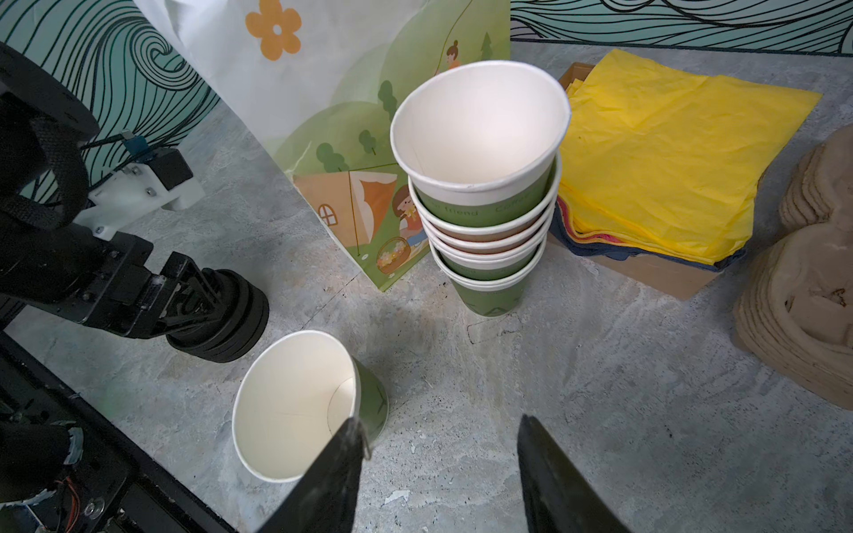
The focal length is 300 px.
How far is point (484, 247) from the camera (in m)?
0.17
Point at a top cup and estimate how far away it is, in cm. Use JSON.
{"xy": [481, 125], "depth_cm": 18.6}
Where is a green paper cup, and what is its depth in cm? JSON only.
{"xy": [306, 385], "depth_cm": 26.7}
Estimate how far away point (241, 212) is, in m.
0.45
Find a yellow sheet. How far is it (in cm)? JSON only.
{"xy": [673, 139], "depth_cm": 31.5}
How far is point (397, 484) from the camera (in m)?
0.26
